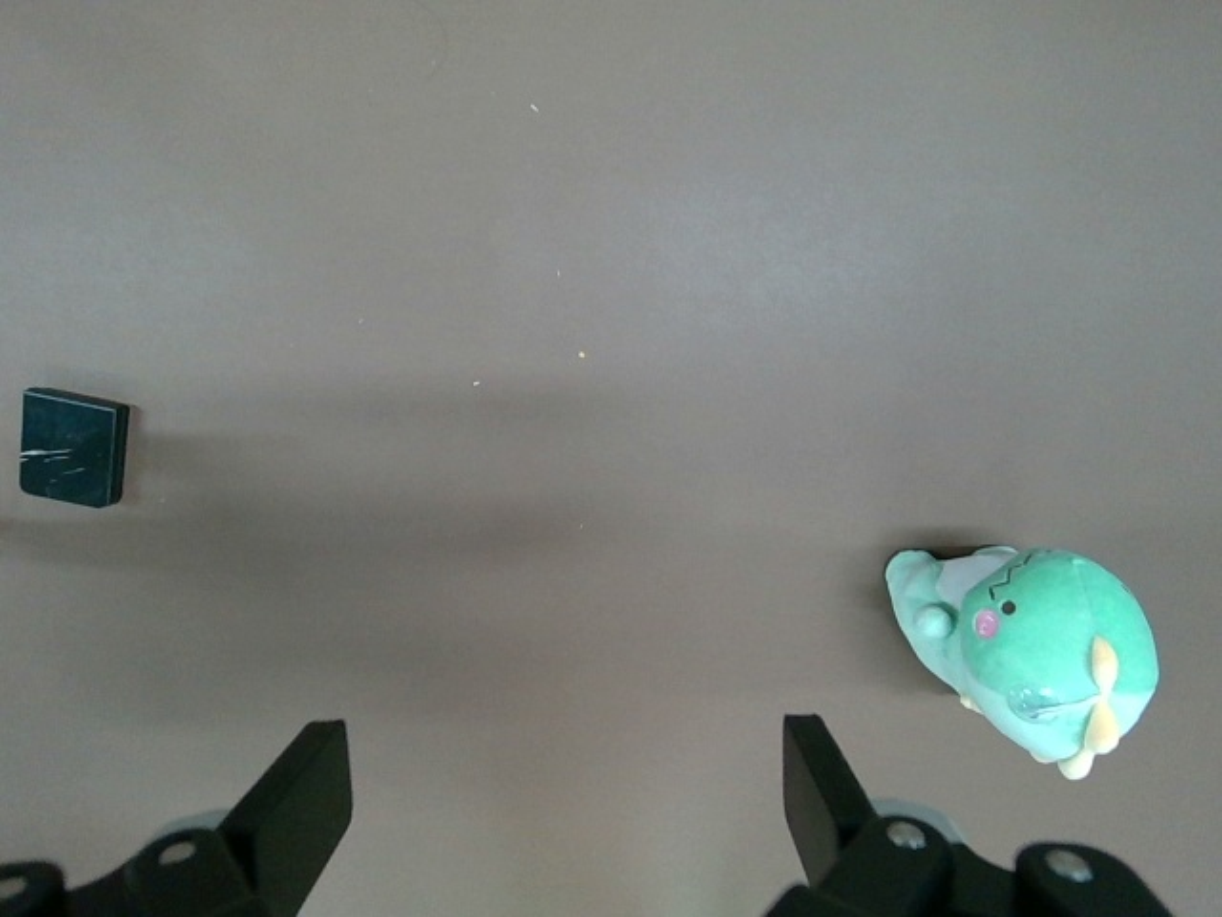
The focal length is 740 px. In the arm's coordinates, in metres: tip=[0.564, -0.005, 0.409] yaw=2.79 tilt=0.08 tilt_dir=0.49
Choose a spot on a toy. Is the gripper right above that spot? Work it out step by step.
Toy: pixel (1032, 652)
Where the gripper would land: (625, 444)
Gap right in the image ~ 0.235 m
Gap up in the image ~ -0.096 m
Image right, in the arm's axes = (cos(yaw), sin(yaw)) = (cos(2.79), sin(2.79)) = (-0.939, 0.344)
Image up, in the arm's axes = (-sin(yaw), cos(yaw)) = (-0.344, -0.939)
Move = gap right * image right + gap up * image up = 0.235 * (-0.939, 0.344) + (-0.096) * (-0.344, -0.939) = (-0.188, 0.171) m
Target = tip + move = (0.564, -0.005) + (-0.188, 0.171) = (0.376, 0.166) m
Distance to move = sqrt((-0.188)**2 + 0.171**2) = 0.254 m
Lined up (within 0.02 m)? 0.254 >= 0.02, so no
